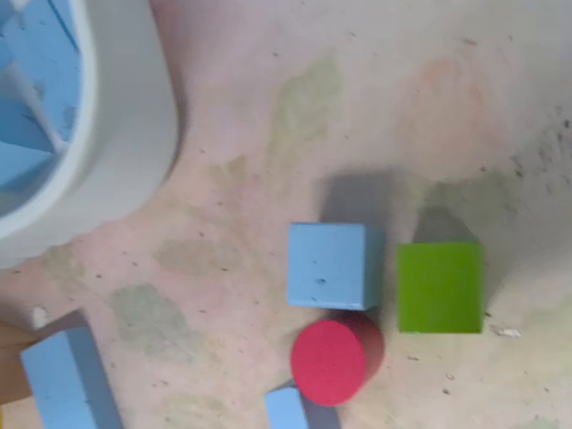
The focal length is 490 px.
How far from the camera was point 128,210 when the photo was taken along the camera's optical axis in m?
0.24

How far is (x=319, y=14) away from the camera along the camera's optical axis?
0.731 ft

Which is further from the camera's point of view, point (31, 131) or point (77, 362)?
point (31, 131)

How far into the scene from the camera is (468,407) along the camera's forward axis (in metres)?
0.18

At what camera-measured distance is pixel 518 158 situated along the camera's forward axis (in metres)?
0.18

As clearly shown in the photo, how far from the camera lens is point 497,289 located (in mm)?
183

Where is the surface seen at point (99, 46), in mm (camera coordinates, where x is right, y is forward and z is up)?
(-61, 189, 52)

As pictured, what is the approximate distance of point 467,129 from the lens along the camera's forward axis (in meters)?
0.19

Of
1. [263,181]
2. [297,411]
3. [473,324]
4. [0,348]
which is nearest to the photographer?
[473,324]

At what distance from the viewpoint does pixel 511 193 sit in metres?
0.18

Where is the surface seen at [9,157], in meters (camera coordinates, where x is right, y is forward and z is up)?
(-0.123, 0.259, 0.023)

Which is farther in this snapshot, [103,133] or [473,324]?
[103,133]

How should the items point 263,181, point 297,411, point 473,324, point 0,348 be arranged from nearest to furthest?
1. point 473,324
2. point 297,411
3. point 263,181
4. point 0,348

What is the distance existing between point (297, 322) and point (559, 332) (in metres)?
0.11

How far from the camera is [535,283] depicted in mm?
177

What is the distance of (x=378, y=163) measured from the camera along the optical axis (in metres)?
0.21

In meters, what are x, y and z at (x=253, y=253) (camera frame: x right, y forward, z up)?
(-0.012, 0.228, -0.018)

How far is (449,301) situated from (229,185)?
11.6cm

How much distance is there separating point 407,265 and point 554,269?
61 mm

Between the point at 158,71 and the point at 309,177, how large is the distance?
75 millimetres

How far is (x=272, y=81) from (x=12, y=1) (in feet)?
0.50

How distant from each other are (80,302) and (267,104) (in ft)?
0.43

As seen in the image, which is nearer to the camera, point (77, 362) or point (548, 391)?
point (548, 391)
